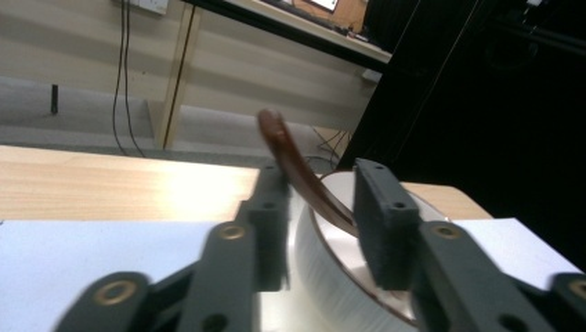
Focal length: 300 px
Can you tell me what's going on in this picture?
A dark robotic gripper is reaching toward a curved brown utensil-like object resting in a white container with a brown rim, on a table in a room with cables on the floor.
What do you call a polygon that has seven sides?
A heptagon
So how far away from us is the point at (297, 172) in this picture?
Approximately 9.4 centimeters.
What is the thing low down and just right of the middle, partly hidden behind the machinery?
It is a round white container, like a bowl or cup, with a brown rim.
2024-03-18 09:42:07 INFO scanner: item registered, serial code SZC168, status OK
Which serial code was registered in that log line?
The serial code was SZC168.
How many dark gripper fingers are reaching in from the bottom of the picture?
There are two gripper fingers.
